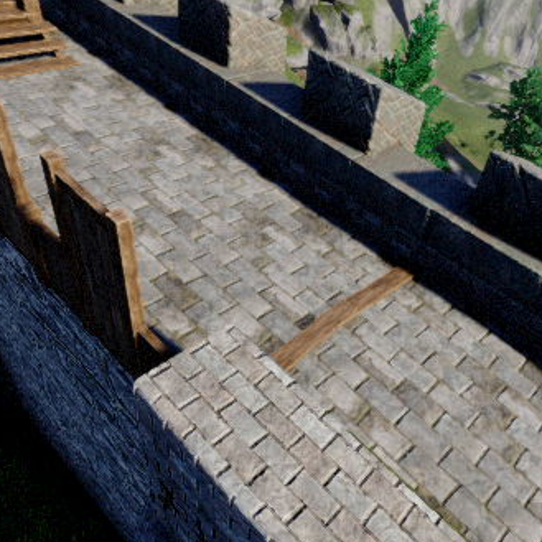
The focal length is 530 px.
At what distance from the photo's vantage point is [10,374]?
44.7 feet

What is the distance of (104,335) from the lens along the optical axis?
6.07m

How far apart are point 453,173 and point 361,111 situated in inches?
1640

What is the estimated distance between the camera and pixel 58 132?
886 cm

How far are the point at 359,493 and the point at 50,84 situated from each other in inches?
354

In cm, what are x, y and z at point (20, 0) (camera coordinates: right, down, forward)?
(-438, -491, 1053)

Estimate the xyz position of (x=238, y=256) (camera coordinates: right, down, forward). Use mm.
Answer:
(-366, -195, 7087)

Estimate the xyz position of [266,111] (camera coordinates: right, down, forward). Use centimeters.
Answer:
(-1, -239, 801)

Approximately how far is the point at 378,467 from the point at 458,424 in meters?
1.85

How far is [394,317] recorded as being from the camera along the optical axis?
6412 millimetres

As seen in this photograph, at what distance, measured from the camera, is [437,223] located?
20.9ft

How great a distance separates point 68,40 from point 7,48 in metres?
1.46

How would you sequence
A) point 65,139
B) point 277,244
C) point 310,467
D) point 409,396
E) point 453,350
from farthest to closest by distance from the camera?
1. point 65,139
2. point 277,244
3. point 453,350
4. point 409,396
5. point 310,467

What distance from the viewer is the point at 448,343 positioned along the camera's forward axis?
20.1 feet

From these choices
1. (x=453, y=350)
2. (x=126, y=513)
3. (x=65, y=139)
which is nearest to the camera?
(x=453, y=350)

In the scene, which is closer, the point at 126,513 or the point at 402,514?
the point at 402,514

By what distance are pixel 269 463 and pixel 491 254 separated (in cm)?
369

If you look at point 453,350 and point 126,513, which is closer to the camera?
point 453,350

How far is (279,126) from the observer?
7917mm

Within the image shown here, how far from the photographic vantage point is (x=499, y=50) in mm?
70679

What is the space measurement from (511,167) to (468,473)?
3.34 m

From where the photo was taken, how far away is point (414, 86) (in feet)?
50.3

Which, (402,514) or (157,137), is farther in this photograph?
(157,137)
